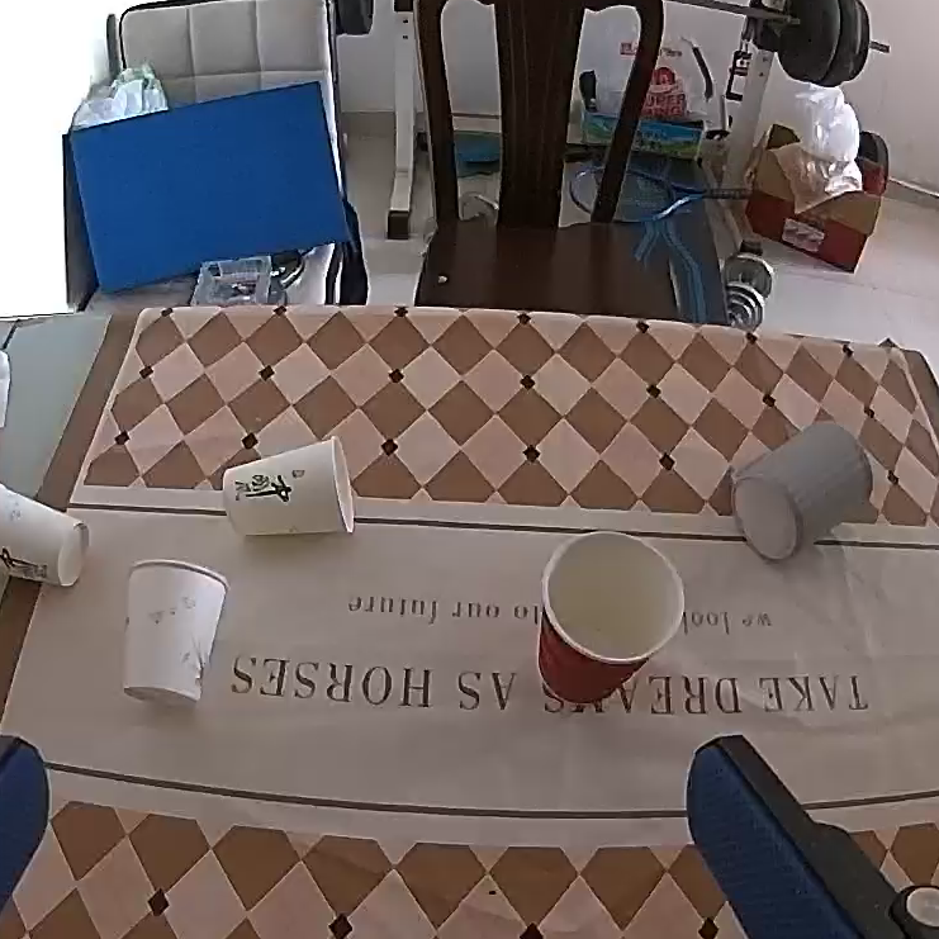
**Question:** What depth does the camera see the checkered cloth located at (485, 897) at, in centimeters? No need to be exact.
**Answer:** About 45 centimeters from the camera.

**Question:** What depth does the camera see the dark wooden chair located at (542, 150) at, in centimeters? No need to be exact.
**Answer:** About 125 centimeters from the camera.

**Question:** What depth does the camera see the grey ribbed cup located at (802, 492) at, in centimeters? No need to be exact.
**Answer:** About 52 centimeters from the camera.

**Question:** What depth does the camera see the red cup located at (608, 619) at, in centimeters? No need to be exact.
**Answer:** About 49 centimeters from the camera.

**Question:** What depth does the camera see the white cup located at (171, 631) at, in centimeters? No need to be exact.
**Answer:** About 51 centimeters from the camera.

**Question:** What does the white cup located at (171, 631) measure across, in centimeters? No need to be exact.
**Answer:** roughly 6 centimeters

